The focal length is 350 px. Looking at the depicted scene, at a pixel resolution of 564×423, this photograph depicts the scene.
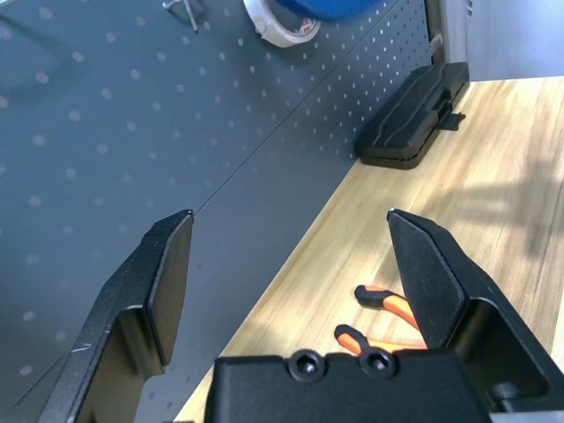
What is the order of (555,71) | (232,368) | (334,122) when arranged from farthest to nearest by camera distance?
(555,71) > (334,122) > (232,368)

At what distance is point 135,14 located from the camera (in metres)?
0.238

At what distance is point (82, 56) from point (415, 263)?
22.9cm

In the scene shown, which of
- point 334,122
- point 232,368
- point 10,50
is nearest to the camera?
point 232,368

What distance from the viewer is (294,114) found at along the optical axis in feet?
1.272

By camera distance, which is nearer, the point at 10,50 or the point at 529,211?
the point at 10,50

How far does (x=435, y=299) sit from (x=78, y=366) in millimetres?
86

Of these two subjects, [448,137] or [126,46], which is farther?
[448,137]

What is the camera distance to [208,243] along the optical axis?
12.68 inches

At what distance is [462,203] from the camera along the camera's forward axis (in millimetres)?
412

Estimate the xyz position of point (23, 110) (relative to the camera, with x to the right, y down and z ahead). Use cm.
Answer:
(-14.7, -5.9, 19.6)

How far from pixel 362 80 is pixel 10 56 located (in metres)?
0.414

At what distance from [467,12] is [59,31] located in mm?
706

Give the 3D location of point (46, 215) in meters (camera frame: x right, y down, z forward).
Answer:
(-0.146, 0.001, 0.214)

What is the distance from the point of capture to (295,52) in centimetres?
36.9

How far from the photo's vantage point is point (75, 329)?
23.9cm

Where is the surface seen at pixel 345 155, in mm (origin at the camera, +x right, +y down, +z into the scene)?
(94, -84, 497)

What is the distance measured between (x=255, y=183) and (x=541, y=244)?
295 millimetres

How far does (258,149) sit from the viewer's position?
35.4 cm

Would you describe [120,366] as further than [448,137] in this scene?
No

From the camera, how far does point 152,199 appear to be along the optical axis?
0.269m

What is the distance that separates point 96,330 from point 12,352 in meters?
0.199

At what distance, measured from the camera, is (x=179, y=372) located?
1.040 ft
